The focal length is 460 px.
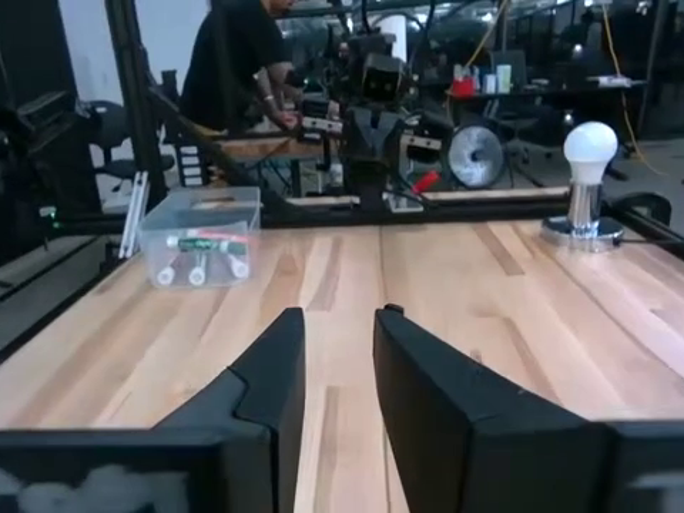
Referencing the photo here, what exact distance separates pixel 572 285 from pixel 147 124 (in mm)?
633

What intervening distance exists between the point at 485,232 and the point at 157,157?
526 millimetres

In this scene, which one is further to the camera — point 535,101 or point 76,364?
point 535,101

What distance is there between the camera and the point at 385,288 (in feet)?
1.788

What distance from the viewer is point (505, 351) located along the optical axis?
1.378ft

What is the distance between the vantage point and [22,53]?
8.963ft

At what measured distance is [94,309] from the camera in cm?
52.1

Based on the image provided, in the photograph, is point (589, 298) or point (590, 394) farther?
point (589, 298)

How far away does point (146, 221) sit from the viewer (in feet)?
1.913

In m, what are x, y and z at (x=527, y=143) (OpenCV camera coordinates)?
(1.820, -1.119, 4.737)

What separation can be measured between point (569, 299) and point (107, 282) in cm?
55.6

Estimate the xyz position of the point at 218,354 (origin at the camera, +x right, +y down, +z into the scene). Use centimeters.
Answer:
(-11.6, 9.2, 43.0)

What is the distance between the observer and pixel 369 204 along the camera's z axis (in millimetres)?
765

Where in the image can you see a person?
[235,59]

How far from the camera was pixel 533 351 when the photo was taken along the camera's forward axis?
0.419 metres

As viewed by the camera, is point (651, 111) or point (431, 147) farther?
point (651, 111)

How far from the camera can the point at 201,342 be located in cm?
45.0

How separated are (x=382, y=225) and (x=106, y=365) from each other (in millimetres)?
472
